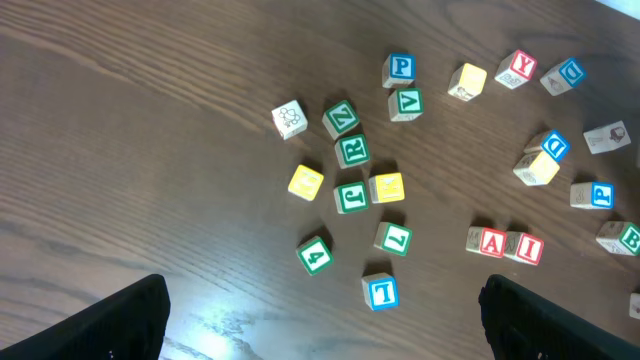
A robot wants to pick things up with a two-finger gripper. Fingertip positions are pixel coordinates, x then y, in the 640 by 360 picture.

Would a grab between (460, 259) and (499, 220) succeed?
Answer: Yes

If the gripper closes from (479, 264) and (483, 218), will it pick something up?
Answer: Yes

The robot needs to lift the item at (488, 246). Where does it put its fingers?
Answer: [[473, 264], [487, 217]]

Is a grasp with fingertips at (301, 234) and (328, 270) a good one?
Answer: Yes

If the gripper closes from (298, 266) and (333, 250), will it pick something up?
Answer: Yes

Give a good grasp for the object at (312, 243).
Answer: [[293, 265], [332, 241]]

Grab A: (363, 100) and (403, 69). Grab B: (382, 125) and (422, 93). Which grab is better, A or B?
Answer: B

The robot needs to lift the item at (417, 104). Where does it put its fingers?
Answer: [[385, 91], [415, 126]]

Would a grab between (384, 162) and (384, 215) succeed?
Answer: Yes

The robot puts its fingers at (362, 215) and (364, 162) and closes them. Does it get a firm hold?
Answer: No

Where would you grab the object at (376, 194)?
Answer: [[379, 168], [387, 210]]

